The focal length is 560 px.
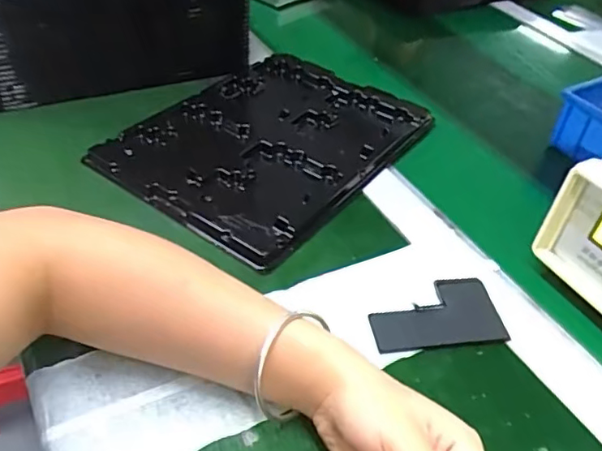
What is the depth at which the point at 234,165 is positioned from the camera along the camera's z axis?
53.6cm

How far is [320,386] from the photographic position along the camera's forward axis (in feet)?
1.022

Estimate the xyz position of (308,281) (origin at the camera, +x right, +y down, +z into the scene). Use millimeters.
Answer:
(6, 43, 434)

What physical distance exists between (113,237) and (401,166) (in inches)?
13.34

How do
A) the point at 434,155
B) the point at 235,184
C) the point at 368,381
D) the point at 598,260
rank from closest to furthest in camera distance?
1. the point at 368,381
2. the point at 598,260
3. the point at 235,184
4. the point at 434,155

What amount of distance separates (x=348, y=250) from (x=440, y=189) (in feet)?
0.679

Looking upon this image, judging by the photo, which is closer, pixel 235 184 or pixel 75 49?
pixel 235 184

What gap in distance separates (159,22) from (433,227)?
42.4cm

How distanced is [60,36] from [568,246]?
677mm

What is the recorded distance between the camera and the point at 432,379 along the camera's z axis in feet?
1.256

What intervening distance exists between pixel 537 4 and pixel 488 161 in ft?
1.978

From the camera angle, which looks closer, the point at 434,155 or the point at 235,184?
the point at 235,184

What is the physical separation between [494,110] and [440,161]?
0.443 feet

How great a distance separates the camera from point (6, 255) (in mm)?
303

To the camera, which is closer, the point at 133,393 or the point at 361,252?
the point at 133,393

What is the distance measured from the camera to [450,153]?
60.1 centimetres

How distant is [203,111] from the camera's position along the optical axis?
593mm

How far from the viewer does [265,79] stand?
0.697 m

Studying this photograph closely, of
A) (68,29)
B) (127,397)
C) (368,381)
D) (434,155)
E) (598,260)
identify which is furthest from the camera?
(68,29)

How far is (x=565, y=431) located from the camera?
0.358 m

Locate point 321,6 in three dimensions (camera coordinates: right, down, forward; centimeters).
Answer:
(3.7, -39.4, 100.8)

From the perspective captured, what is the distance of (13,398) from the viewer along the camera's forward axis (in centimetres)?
104.7

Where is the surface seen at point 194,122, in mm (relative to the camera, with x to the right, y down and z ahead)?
(-111, -107, 583)
